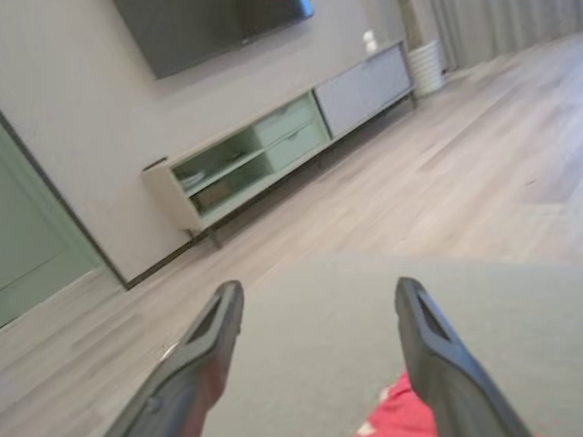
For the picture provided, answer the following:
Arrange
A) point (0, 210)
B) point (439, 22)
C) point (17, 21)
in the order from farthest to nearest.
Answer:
point (439, 22) → point (0, 210) → point (17, 21)

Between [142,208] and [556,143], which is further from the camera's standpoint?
[142,208]

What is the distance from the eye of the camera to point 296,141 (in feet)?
7.461

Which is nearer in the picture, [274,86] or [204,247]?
[204,247]

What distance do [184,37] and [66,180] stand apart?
0.984m

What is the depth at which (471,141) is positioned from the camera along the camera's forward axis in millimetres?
1778

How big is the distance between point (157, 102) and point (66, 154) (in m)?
0.544

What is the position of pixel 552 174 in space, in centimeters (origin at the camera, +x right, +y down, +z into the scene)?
(83.4, -14.2, 118.2)

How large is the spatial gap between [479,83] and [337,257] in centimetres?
268.1

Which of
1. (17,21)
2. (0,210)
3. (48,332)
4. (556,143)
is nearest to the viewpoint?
(556,143)

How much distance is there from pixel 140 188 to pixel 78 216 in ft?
1.102

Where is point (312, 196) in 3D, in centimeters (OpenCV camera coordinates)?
(11.5, -11.8, 211.4)

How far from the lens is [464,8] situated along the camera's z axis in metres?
3.323

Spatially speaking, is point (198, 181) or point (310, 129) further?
point (310, 129)

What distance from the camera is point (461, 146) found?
1.779 m

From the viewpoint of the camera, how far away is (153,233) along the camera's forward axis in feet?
7.120

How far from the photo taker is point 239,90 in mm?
2442

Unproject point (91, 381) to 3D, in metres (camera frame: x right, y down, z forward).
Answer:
(-0.739, 0.602, 1.376)

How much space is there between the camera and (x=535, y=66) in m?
2.473

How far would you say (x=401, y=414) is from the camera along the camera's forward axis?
22.6 cm

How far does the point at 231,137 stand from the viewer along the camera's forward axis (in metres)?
2.202

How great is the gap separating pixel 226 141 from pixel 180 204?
0.448 meters

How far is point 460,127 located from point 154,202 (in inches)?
67.66
